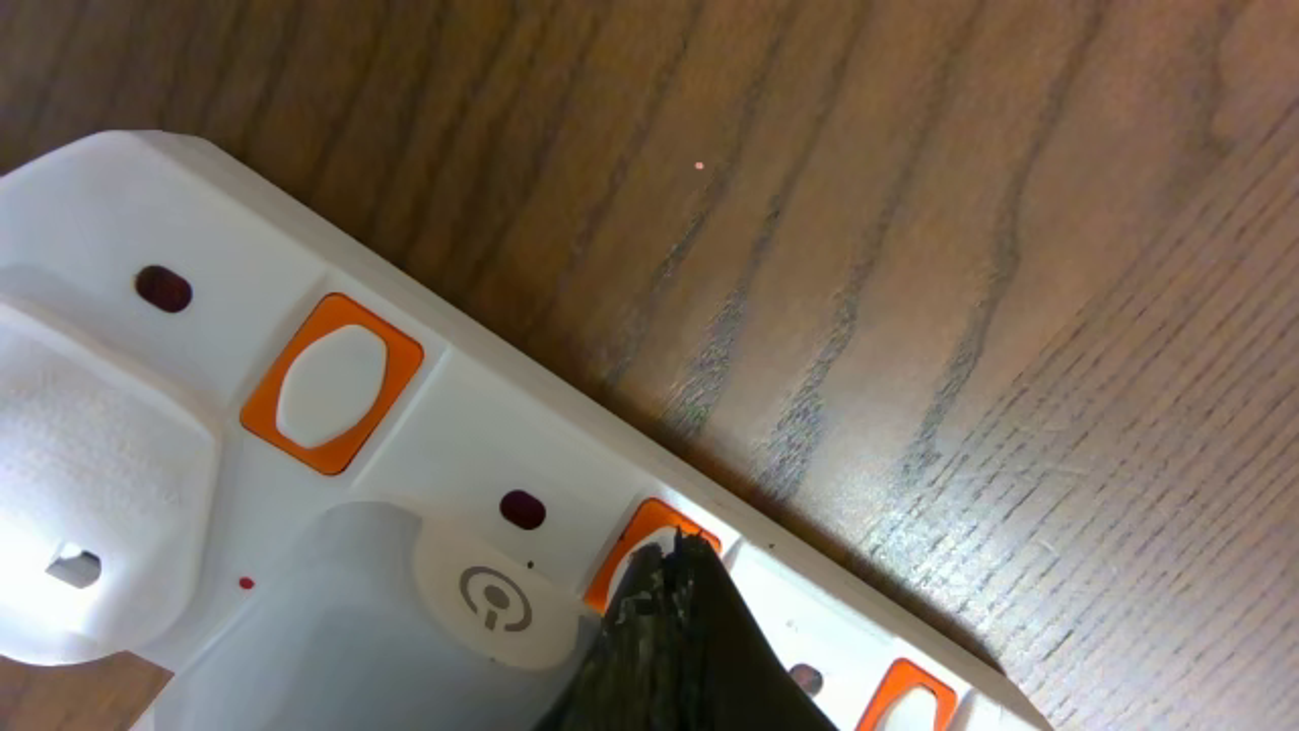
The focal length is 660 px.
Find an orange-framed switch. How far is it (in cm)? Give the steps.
Location: (335, 313)
Edges: (285, 451), (379, 318)
Span in pixels = sqrt((379 - 285)**2 + (451 - 318)**2) = 163 px
True span ~ 2.2 cm
Depth = focal length * true span / span in pixels = 660 * 2.2 / 163 = 8.9 cm
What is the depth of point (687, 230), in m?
0.112
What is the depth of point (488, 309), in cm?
11.3
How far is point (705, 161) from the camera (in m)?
0.109
